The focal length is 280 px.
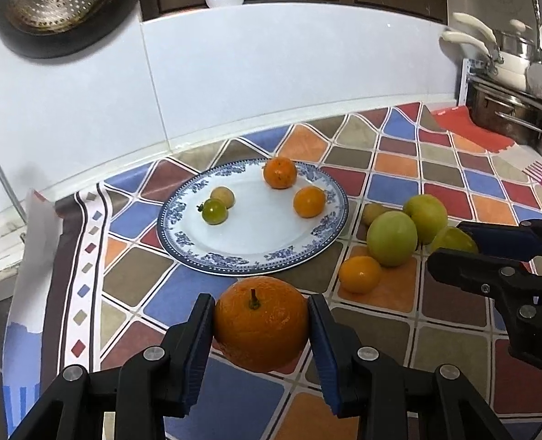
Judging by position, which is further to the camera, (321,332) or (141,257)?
(141,257)

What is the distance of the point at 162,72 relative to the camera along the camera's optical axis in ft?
1.096

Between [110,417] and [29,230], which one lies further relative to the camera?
[29,230]

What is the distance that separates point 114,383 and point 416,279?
9.65 inches

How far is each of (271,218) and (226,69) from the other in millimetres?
238

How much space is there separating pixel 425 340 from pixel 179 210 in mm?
296

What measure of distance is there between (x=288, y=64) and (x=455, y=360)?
445 mm

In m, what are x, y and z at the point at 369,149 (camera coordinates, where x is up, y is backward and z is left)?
(0.121, -0.446, -0.168)

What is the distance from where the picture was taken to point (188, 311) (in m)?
0.225

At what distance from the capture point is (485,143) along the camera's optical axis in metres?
0.471

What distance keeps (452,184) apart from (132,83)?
0.475 meters

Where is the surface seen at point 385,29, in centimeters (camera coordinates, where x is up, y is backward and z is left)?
(37.3, -42.4, -22.6)

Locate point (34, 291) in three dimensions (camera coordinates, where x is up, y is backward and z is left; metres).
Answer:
(-0.082, -0.235, 0.277)

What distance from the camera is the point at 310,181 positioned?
1.171 ft

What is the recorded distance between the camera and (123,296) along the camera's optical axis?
24.2cm

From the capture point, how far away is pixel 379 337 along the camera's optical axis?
7.51 inches

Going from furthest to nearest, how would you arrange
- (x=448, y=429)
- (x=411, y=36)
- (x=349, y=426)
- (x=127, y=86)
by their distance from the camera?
(x=411, y=36)
(x=127, y=86)
(x=349, y=426)
(x=448, y=429)

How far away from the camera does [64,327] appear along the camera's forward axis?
21.1 centimetres

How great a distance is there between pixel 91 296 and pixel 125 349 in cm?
8.6

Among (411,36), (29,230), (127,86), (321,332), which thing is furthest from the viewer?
(411,36)

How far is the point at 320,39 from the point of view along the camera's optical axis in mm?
397

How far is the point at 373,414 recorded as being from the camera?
0.053m

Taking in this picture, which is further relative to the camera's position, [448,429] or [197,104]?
[197,104]
